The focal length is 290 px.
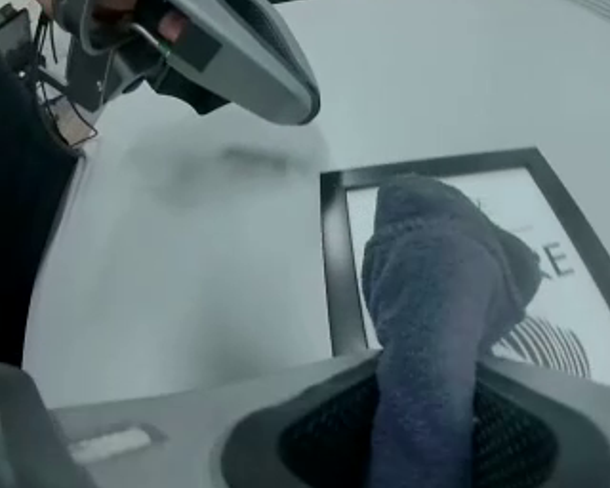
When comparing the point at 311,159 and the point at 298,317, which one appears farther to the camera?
the point at 311,159

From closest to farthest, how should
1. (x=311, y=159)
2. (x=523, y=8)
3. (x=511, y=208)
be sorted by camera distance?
(x=511, y=208) → (x=311, y=159) → (x=523, y=8)

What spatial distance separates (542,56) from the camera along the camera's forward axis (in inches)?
9.02

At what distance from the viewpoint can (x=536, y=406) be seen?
0.168ft

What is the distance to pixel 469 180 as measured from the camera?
0.156 m

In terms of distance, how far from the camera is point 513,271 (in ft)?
0.321

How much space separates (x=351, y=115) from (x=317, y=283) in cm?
14.3

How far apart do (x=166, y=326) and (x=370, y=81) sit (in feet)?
0.823

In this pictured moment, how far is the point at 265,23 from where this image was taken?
0.151 metres

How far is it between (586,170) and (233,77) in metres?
0.238

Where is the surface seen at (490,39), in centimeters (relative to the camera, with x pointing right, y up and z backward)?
(22.4, 27.5, -26.8)

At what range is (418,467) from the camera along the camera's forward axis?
0.066 meters

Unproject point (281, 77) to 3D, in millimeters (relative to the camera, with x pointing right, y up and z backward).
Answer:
(-16, 81, -135)

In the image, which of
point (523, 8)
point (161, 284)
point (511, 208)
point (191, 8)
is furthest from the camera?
point (523, 8)

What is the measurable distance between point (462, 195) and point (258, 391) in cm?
9.9

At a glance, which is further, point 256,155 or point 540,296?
point 256,155

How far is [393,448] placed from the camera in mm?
73

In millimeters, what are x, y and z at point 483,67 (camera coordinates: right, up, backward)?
(176, 190, -230)

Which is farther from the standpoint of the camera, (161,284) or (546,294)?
(161,284)

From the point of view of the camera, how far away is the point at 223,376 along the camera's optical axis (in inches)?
5.44

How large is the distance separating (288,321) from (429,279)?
0.079 metres

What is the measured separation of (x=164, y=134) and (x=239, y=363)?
219 mm

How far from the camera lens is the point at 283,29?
0.158 meters
